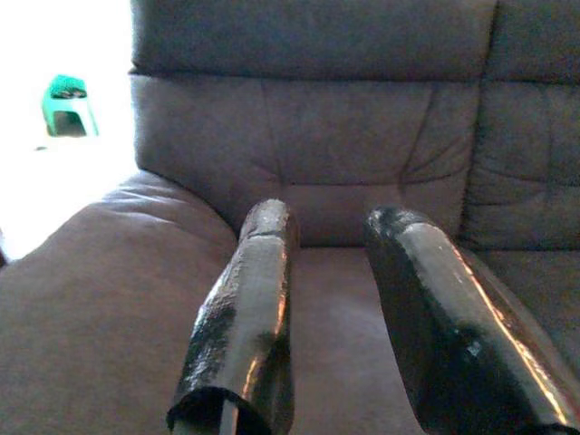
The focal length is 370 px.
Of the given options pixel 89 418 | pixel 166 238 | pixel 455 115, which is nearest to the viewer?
pixel 89 418

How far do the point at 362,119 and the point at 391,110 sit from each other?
0.055 m

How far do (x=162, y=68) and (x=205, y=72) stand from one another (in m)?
0.076

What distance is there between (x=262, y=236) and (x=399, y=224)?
0.030 metres

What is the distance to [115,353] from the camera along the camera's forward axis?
1.203ft

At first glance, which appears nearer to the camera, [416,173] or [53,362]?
[53,362]

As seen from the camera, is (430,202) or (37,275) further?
(430,202)

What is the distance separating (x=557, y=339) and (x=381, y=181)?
1.159 feet

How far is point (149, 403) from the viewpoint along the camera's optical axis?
1.161ft

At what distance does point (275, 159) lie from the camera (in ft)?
2.113

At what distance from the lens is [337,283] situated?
0.589m

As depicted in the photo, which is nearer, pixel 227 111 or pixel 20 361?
pixel 20 361

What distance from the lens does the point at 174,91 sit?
0.635 m

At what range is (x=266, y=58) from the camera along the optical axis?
0.609m

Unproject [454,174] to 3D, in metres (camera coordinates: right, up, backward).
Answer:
(0.313, 0.073, -0.682)

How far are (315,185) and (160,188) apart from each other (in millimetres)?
274

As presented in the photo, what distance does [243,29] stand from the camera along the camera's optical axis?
22.97 inches

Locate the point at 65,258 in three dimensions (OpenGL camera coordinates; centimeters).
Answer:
(-27.5, -5.6, -45.0)

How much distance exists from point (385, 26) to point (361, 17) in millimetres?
43

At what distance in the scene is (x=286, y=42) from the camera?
591 mm

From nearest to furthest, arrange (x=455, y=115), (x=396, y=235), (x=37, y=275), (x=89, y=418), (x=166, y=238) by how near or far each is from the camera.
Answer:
(x=396, y=235) → (x=89, y=418) → (x=37, y=275) → (x=166, y=238) → (x=455, y=115)

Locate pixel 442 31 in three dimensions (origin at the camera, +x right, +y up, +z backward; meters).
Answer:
(0.252, 0.296, -0.589)

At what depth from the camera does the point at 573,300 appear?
1.888 feet
